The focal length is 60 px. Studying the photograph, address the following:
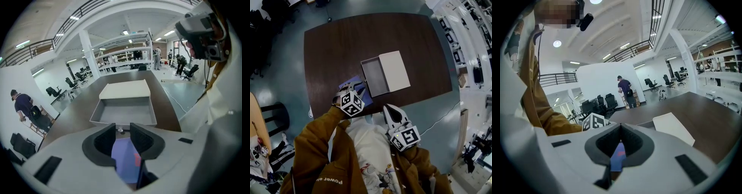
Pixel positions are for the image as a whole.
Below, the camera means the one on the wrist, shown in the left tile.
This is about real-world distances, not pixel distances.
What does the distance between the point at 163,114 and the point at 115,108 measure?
23.3 centimetres

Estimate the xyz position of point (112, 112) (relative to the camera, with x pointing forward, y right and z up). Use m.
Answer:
(0.281, -0.046, -0.084)

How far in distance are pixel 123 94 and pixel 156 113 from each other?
0.177 meters

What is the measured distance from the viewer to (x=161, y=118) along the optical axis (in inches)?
8.21

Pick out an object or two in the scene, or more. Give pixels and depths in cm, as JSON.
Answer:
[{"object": "small knob", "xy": [119, 130], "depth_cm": 18.1}, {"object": "drawer", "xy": [124, 113], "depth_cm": 26.3}]

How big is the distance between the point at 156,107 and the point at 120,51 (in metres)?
1.907

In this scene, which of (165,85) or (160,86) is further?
(165,85)

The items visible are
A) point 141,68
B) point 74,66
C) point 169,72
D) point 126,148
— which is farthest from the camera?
point 74,66

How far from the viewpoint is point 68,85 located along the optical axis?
3743mm

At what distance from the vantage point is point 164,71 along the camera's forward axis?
342.3 centimetres

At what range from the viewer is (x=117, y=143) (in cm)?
17.3

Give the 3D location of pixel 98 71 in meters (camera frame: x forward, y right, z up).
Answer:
(2.180, -0.958, 1.000)

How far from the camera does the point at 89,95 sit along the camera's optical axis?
0.492 meters

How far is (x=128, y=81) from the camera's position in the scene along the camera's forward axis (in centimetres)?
34.5

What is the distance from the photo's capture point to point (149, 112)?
0.231 m

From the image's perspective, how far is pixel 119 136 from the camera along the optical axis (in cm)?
19.3

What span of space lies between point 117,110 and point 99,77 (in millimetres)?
2319

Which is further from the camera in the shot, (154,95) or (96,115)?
(154,95)
